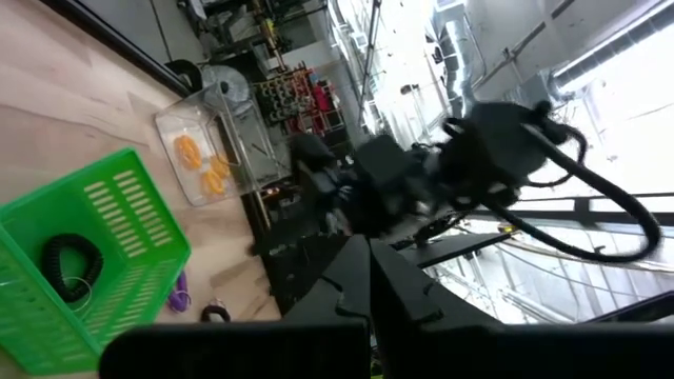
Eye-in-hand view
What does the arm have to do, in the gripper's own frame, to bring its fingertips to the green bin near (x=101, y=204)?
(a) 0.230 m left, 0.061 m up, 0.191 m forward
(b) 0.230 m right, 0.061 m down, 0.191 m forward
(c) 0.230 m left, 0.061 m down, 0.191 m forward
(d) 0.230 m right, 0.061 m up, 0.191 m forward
(c) 0.230 m left, 0.061 m down, 0.191 m forward
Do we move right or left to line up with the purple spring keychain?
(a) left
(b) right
(a) left
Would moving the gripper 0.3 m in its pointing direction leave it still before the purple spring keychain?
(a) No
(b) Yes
(a) No
